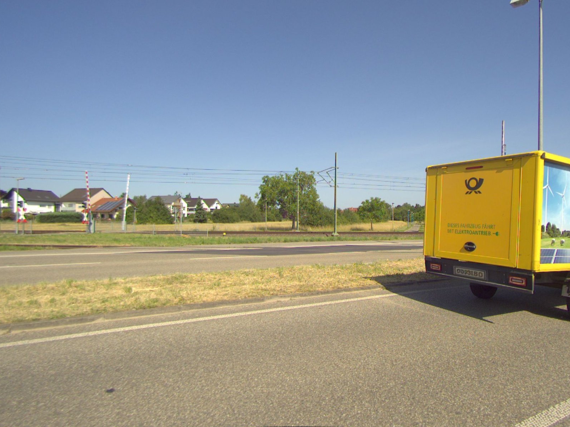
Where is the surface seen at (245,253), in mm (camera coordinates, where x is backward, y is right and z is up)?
(-14563, -1605, -1574)

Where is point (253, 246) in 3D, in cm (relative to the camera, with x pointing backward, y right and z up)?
(-1742, -156, -159)

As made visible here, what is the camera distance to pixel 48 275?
29.6 feet

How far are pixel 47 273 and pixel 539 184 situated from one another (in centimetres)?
1082

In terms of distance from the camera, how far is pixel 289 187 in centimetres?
5594

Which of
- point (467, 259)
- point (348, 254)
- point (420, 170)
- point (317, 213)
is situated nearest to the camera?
point (467, 259)

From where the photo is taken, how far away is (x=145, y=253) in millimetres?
13991

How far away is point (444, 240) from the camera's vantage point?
422cm

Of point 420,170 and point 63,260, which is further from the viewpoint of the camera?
point 63,260

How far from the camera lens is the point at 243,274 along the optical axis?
864 cm

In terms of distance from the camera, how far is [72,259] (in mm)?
11731

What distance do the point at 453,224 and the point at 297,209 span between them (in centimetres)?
4731

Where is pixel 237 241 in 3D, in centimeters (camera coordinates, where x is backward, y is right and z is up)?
(-2049, -272, -156)

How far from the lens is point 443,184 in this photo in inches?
167

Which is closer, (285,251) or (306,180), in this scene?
(285,251)

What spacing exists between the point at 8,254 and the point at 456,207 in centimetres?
1509

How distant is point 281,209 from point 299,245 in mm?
38571

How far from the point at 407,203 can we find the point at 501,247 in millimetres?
1253

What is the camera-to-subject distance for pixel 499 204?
13.2 ft

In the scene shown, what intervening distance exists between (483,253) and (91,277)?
772 cm

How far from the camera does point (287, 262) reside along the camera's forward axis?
11.6m

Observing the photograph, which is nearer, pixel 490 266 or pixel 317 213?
pixel 490 266

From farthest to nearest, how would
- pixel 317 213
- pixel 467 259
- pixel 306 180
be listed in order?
pixel 317 213, pixel 306 180, pixel 467 259
